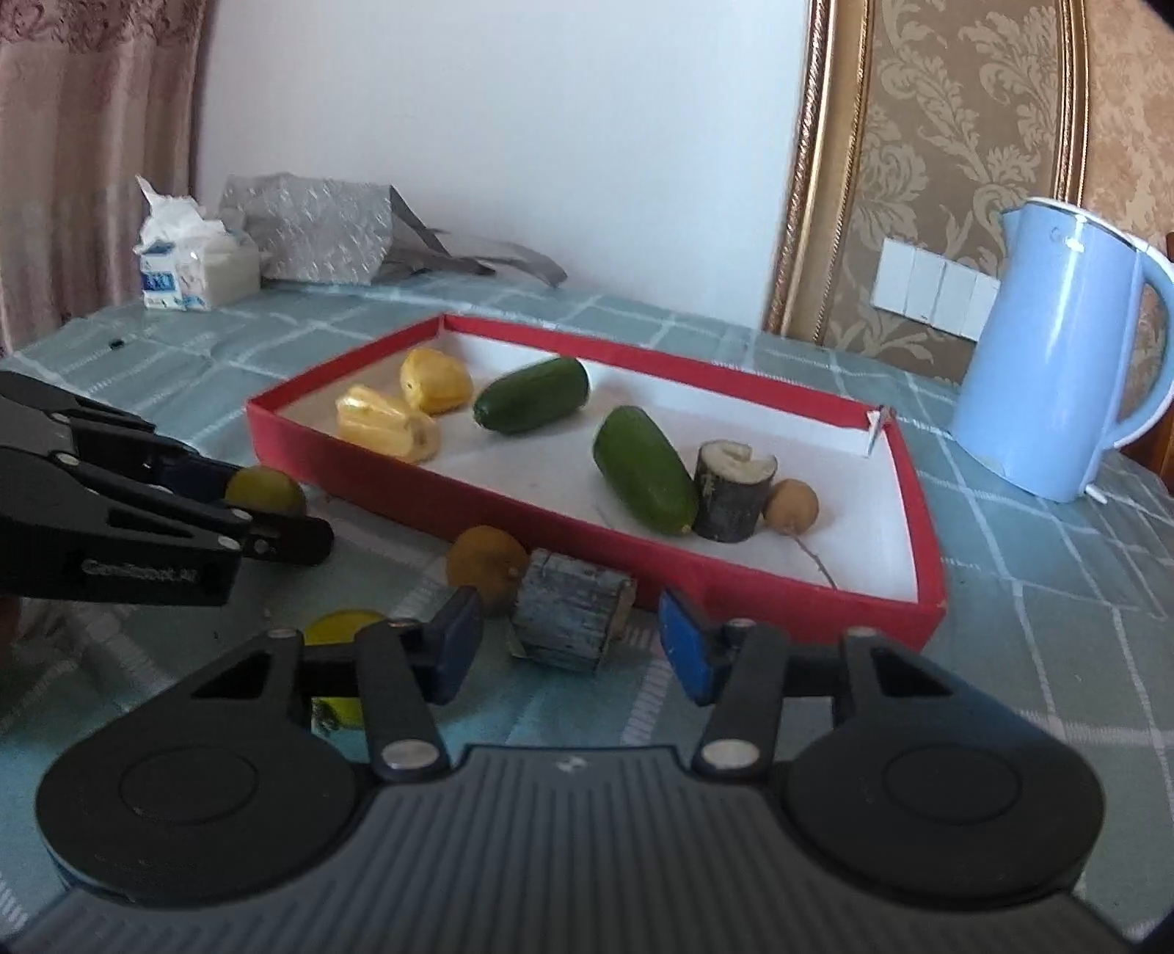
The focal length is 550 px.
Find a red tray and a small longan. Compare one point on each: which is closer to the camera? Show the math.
Red tray: at (771, 584), depth ≈ 16.6 cm
Small longan: at (793, 505), depth ≈ 23.0 cm
Depths: 16.6 < 23.0
Closer to the camera: red tray
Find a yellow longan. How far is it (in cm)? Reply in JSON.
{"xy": [486, 562], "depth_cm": 18.0}
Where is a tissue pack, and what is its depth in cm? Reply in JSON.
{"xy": [195, 268], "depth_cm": 46.0}
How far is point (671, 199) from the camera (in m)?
0.70
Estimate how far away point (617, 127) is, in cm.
68.0
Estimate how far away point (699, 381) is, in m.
0.34
